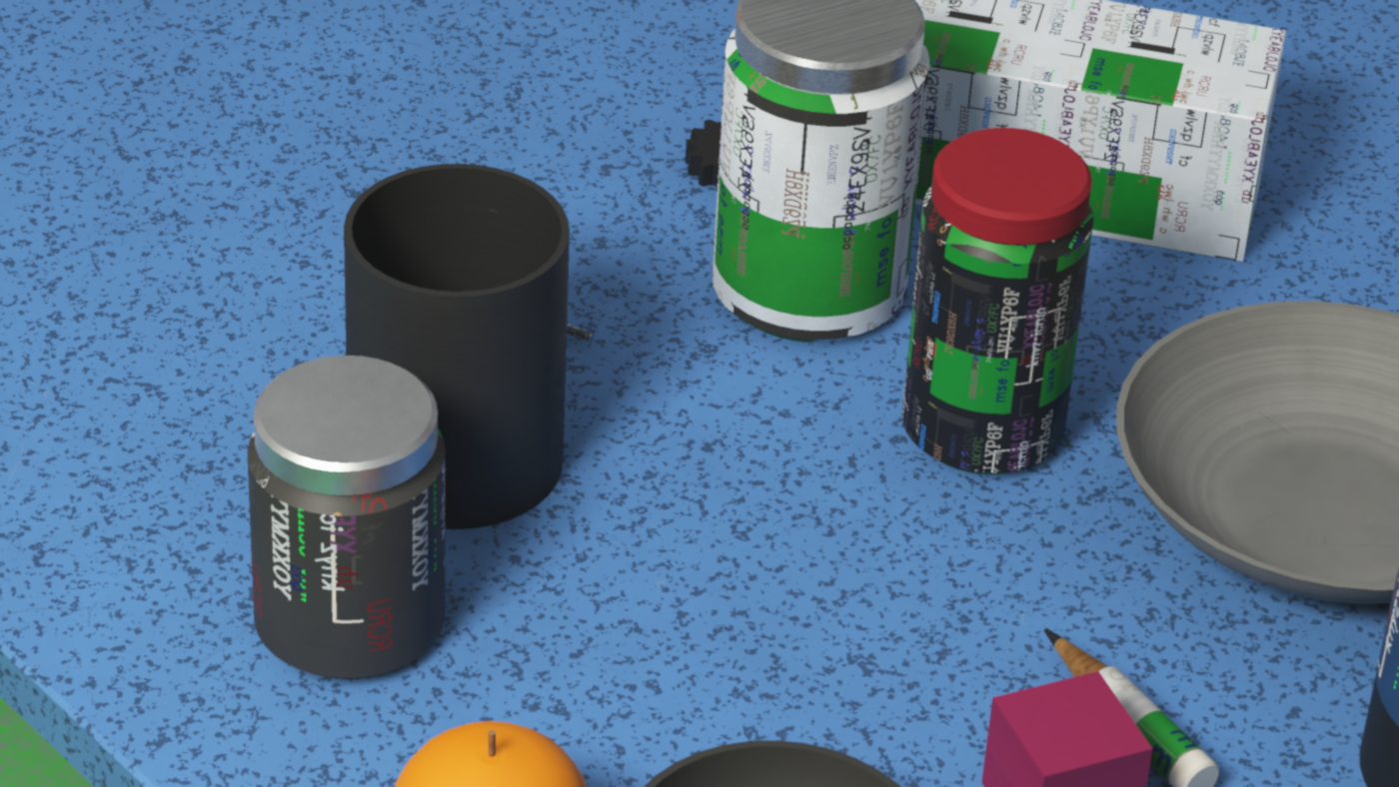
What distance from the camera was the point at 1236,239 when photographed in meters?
1.59

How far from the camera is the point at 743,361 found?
1.53m

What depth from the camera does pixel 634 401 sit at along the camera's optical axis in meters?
1.50

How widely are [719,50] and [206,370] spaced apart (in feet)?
1.06

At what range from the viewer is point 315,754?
4.383 feet

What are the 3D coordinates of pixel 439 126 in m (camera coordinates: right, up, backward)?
(-0.115, 0.118, -1.648)

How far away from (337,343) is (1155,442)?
334 mm

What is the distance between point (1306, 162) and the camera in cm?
165.6

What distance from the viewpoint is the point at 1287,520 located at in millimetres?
1456

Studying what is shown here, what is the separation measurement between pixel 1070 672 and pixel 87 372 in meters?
0.42

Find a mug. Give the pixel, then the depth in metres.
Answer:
[472,335], 1.377 metres

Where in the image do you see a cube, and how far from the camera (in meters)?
[1064, 738], 1.299 meters

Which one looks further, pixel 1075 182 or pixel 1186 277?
pixel 1186 277

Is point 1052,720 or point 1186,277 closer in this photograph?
point 1052,720

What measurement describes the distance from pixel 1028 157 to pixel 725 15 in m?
0.34

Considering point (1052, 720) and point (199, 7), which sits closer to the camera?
point (1052, 720)

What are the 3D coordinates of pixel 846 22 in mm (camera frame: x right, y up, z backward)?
(58, 147, -1474)

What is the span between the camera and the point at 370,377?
4.397ft

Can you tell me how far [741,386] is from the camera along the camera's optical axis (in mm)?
1513
